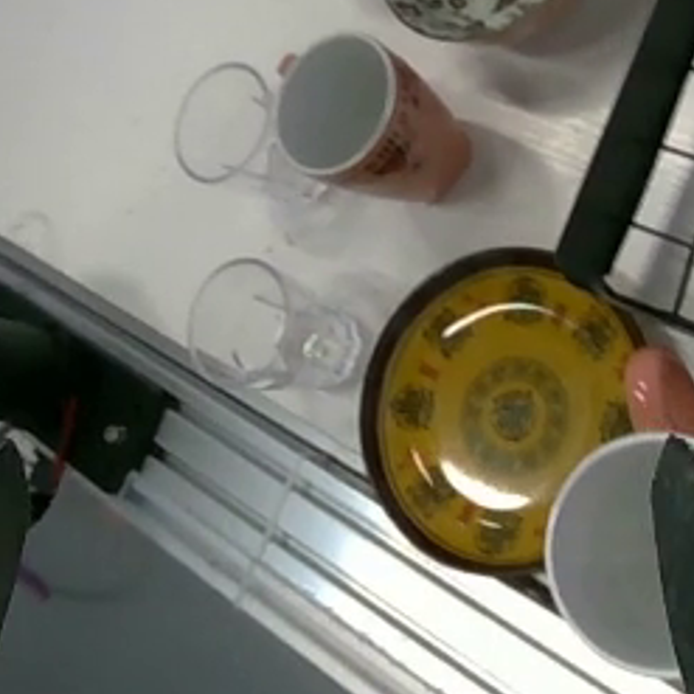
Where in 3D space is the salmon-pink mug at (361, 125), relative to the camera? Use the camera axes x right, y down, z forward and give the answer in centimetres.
[-0.5, -9.3, 49.8]
